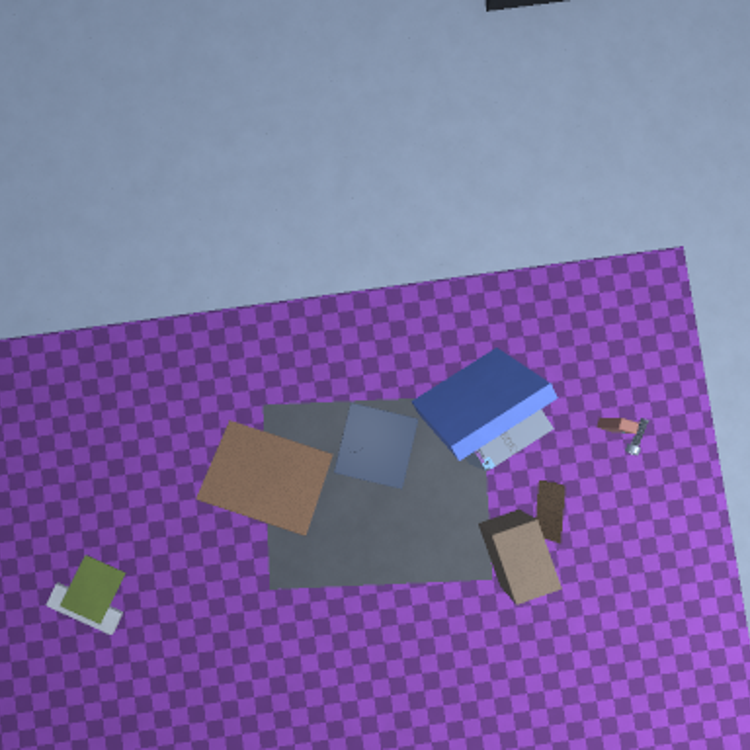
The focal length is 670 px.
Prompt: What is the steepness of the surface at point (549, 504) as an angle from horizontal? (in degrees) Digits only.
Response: 69

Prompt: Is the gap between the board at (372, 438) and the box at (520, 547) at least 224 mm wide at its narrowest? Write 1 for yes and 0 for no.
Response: 0

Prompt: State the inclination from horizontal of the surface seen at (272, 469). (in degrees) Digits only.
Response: 26

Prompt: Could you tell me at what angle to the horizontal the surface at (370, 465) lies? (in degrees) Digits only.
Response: 0

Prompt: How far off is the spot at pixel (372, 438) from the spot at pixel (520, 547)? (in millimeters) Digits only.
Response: 252

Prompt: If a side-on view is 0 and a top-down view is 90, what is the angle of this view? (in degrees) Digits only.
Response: 86

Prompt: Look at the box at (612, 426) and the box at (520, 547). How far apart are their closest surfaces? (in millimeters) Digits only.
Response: 166

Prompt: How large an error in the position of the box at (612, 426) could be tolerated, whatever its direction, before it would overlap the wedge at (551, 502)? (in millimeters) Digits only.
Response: 102

